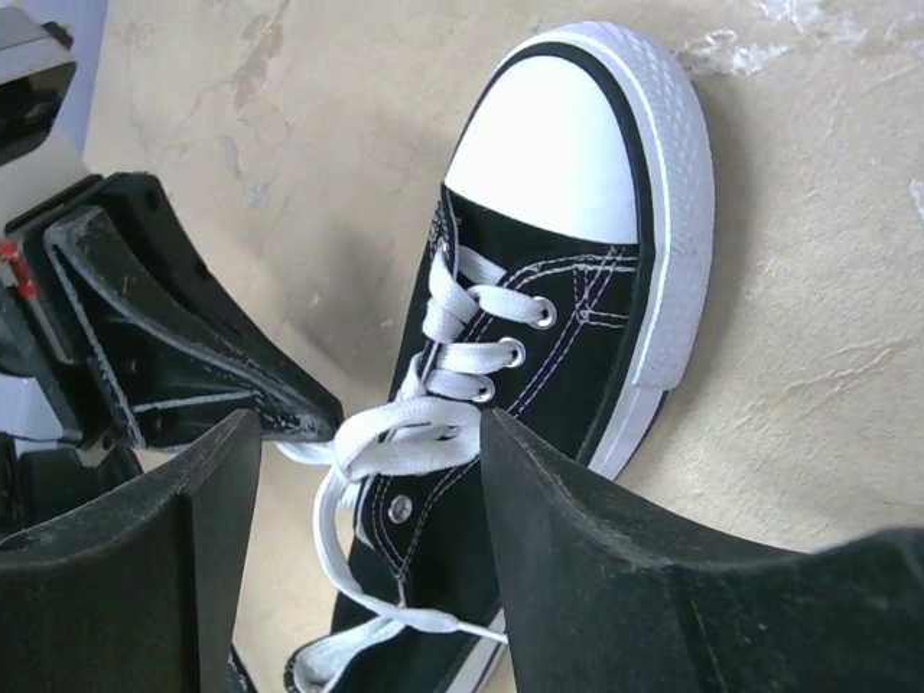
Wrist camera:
Query: Gripper needs to line up with the shoe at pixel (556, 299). Right or left?
Result: Right
Query: Determine whether a 0.03 meters forward translation of the gripper leaves the fingertips short of the point level with the white rubber toe cap at pixel (540, 166). Answer yes or no.
Result: Yes
Query: Relative to the shoe, is the white rubber toe cap at pixel (540, 166) up or down in the image?
Result: Up
Query: Would a 0.091 meters advance of the gripper push its fingertips past the spot where they're even with the shoe? Answer yes or no.
Result: Yes
Query: To close up the space between the gripper and the white rubber toe cap at pixel (540, 166), which way should the gripper move sideways?
Result: Right
